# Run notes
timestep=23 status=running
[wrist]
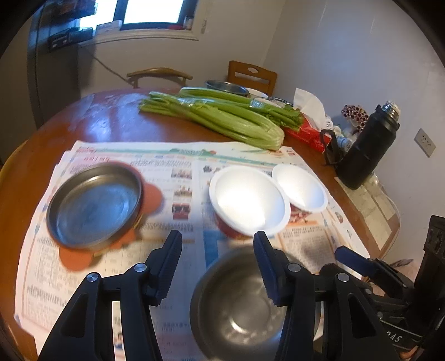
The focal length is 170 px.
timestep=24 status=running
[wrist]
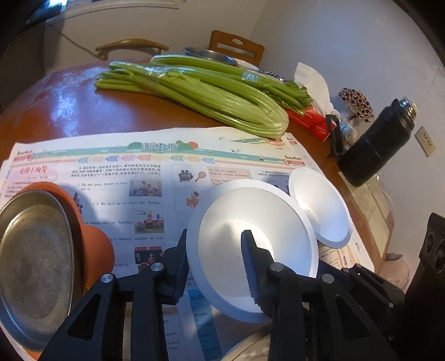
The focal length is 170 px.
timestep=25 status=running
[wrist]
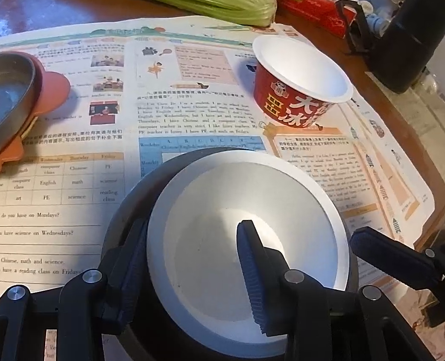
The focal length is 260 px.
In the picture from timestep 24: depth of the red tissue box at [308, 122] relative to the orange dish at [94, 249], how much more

29.4 centimeters

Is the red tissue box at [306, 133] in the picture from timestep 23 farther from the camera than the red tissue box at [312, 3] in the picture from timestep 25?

yes

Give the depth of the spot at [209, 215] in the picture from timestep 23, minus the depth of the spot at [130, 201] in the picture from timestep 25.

11.4 centimeters

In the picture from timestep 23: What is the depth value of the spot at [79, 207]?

17.3 centimeters

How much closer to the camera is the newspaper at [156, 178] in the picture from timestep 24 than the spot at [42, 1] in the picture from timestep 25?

9.9 centimeters

